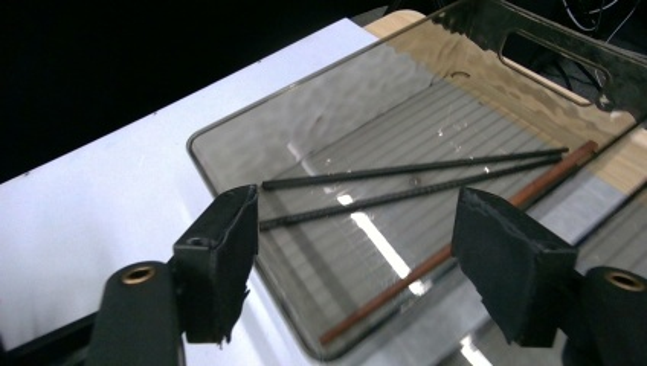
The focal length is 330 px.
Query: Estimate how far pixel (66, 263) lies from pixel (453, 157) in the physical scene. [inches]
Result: 12.4 inches
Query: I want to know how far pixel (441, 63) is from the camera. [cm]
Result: 30.9 centimetres
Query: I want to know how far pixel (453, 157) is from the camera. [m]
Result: 0.267 metres
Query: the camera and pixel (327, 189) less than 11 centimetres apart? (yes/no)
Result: no
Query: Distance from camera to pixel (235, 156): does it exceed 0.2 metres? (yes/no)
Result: yes
